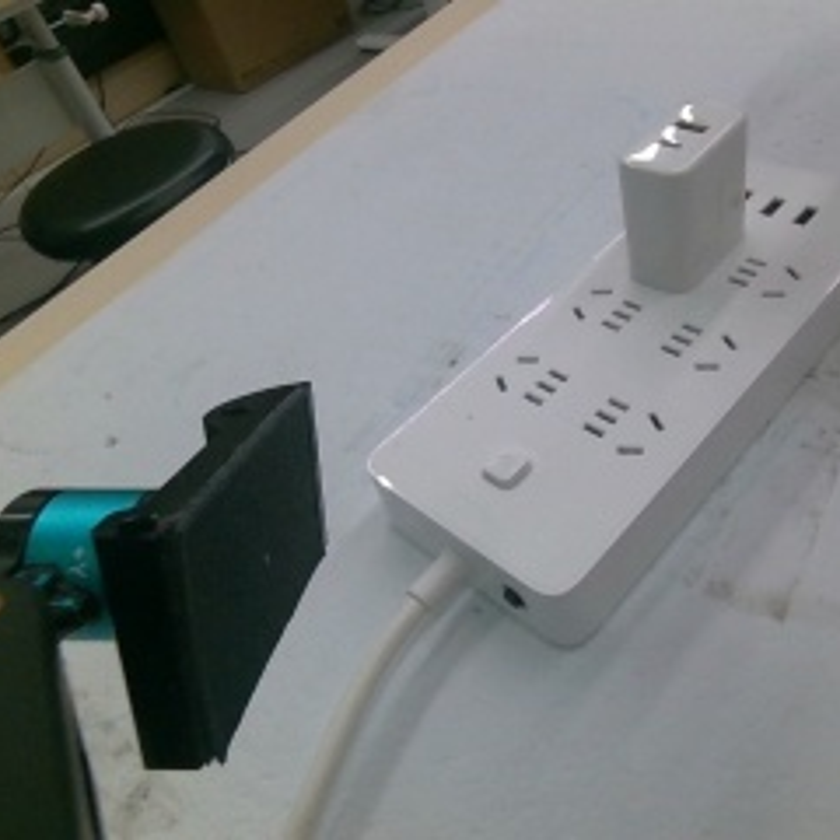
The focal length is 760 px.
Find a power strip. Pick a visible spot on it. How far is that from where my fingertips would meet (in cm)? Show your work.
Where the fingertips would meet: at (593, 470), depth ~ 11.4 cm
Power strip: at (547, 474), depth ~ 22.8 cm
Ahead = object depth - fingertip depth = 22.8 - 11.4 = 11.4 cm
Right of the fingertips ~ -0.4 cm
Down from the fingertips ~ 0.9 cm
Straight-line distance = sqrt(ahead**2 + right**2 + down**2) = sqrt(11.4**2 + (-0.4)**2 + 0.9**2) = 11.4 cm
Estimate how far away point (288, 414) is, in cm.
9.6
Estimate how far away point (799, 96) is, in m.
0.41
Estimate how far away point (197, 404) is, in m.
0.33
